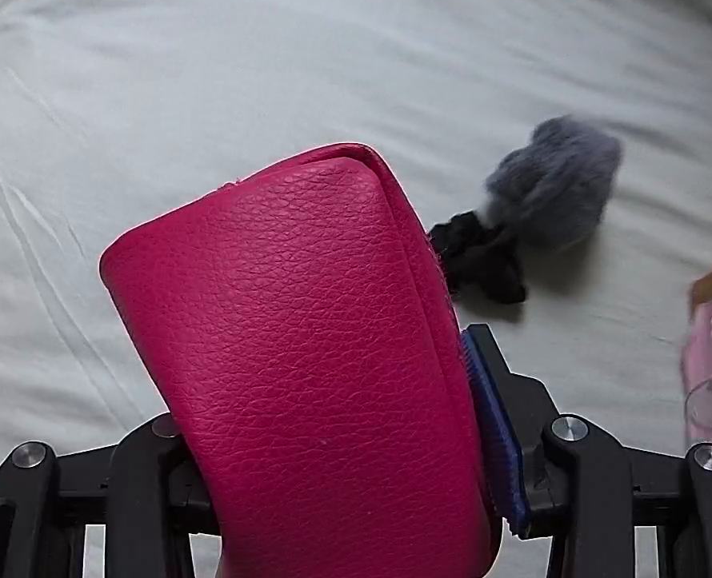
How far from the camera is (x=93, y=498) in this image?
69 mm

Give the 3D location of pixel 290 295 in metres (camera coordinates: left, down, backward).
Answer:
(0.011, 0.001, -0.081)

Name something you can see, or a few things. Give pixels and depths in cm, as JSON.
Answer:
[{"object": "bare bed sheet", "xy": [52, 81], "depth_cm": 36.9}, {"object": "black cloth", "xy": [480, 257], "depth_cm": 31.2}]

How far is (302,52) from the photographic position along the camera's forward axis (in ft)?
1.268

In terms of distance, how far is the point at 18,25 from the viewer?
394 millimetres

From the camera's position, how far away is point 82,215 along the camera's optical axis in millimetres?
332

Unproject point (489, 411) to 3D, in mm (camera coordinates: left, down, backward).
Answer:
(-24, 23, -87)

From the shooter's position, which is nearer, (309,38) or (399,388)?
(399,388)

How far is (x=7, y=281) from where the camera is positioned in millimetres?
311

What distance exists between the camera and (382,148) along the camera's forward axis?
360mm

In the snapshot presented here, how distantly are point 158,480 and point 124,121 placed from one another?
1.213 ft

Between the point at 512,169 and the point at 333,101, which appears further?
the point at 333,101

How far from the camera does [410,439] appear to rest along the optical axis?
0.081 meters

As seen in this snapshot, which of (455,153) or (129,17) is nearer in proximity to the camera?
(455,153)

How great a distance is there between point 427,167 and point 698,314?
243mm

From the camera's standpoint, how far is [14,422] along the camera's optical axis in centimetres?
28.0

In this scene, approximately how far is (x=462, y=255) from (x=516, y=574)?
0.218 meters

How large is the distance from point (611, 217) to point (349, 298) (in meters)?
0.342
